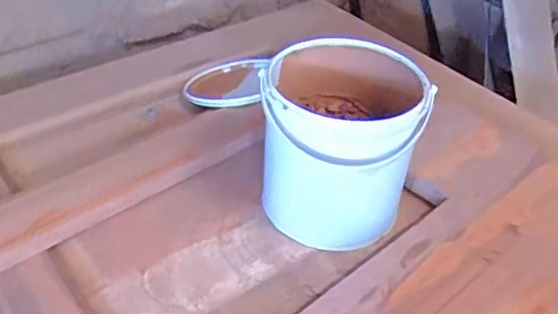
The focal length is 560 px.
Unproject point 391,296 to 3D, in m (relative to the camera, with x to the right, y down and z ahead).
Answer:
(0.118, 0.146, 0.584)

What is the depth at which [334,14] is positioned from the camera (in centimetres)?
119.9

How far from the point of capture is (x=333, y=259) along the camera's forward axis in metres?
0.66

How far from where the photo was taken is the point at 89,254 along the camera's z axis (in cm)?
64.7

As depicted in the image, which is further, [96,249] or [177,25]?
[177,25]

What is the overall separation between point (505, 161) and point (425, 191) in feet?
0.51

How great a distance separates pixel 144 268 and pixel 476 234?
38.5 cm

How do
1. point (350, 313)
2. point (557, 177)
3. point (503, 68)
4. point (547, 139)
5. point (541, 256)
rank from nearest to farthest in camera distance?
point (350, 313) → point (541, 256) → point (557, 177) → point (547, 139) → point (503, 68)

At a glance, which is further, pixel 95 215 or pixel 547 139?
pixel 547 139

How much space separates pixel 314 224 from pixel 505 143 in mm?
330

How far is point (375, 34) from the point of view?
3.712ft

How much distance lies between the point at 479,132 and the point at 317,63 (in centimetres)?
31.1

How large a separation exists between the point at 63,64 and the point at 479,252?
877 millimetres

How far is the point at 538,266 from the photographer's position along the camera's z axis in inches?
24.45

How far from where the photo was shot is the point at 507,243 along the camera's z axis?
2.092ft

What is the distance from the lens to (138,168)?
0.73 metres

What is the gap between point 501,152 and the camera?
2.666 feet

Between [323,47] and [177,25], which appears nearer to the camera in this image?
[323,47]

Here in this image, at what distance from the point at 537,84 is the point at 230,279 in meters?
1.03

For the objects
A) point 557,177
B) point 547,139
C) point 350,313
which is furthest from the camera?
point 547,139

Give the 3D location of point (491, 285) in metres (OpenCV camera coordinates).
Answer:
(0.225, 0.136, 0.590)

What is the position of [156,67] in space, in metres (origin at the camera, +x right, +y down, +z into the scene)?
(-0.232, -0.169, 1.054)

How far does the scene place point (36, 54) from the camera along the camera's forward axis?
1.08m
